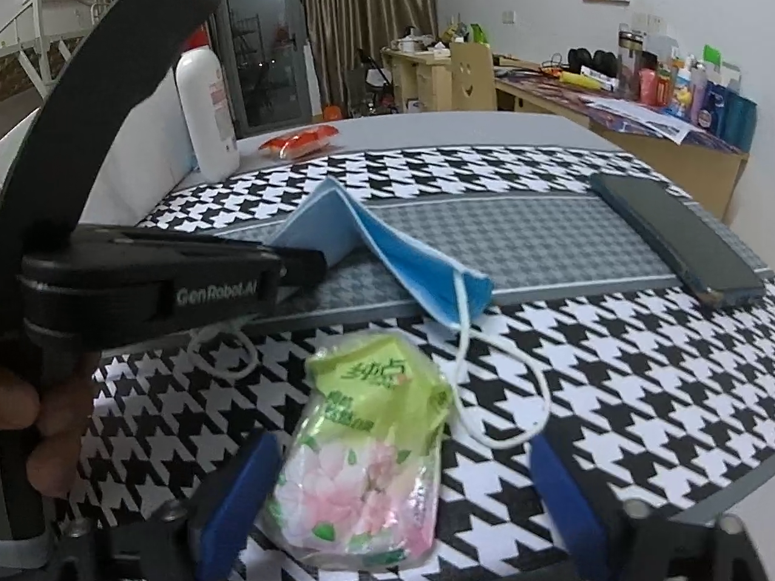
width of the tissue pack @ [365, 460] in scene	1.8 inches
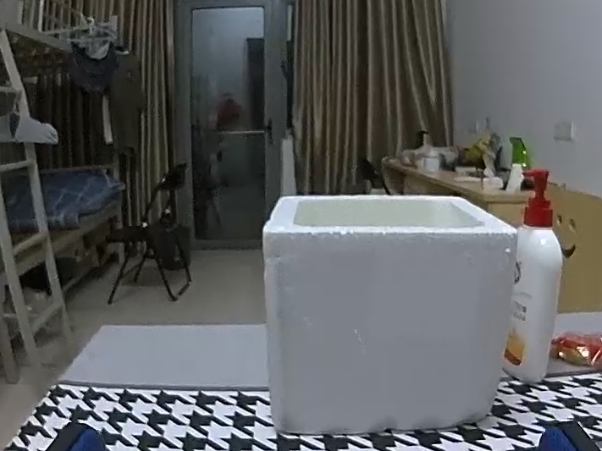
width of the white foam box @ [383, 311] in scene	6.8 inches
